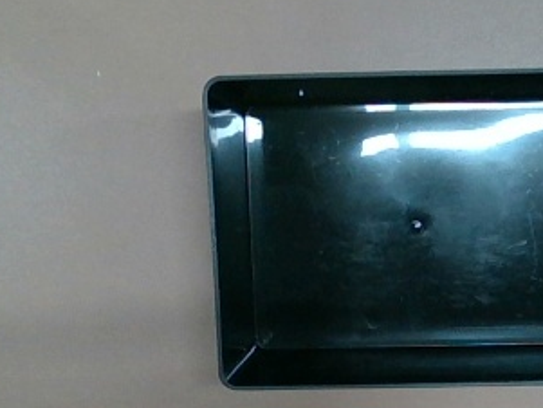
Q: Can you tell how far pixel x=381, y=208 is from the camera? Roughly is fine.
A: 63 cm.
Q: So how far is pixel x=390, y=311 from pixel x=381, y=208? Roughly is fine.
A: 9 cm.
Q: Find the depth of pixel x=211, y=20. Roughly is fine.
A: 65 cm.
